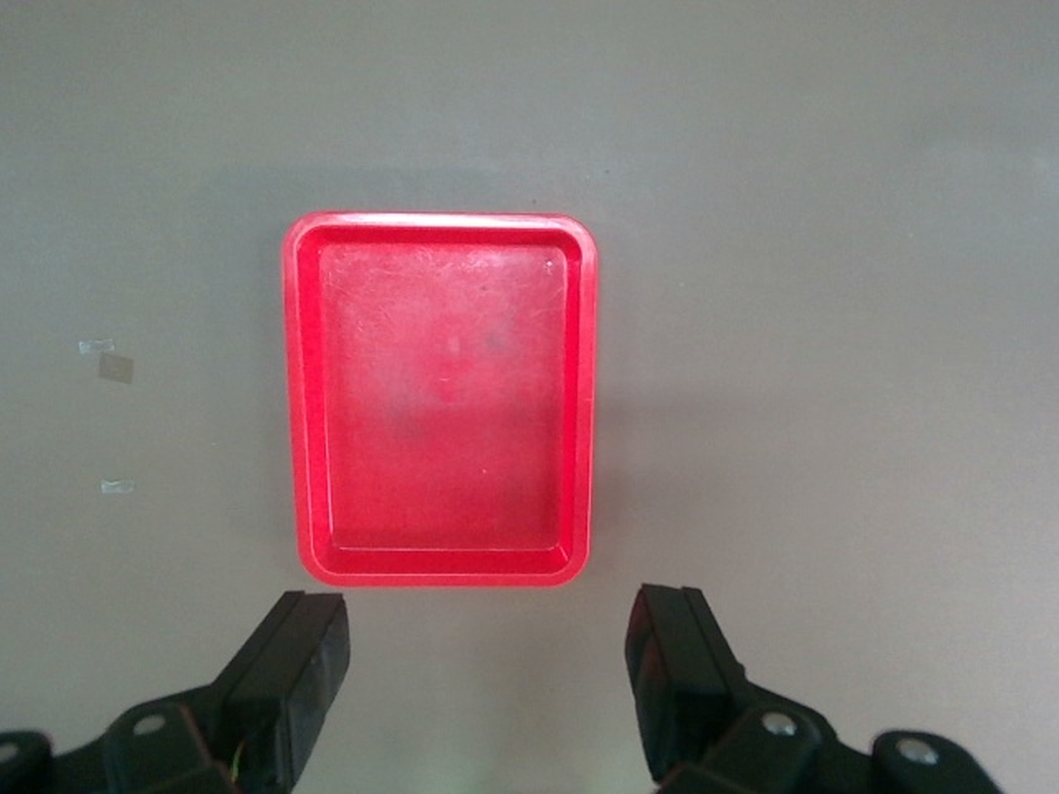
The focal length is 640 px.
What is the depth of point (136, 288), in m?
0.561
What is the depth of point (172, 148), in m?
0.541
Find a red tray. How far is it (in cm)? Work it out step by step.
Position in the image: (442, 330)
Endpoints: (440, 215), (440, 584)
Size in the image = 584 − 215 = 369 px
Actual size ≈ 32.8 cm
Distance = focal length × actual size / size in the image = 640 × 32.8 / 369 = 56.9 cm
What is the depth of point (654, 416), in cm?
59.4
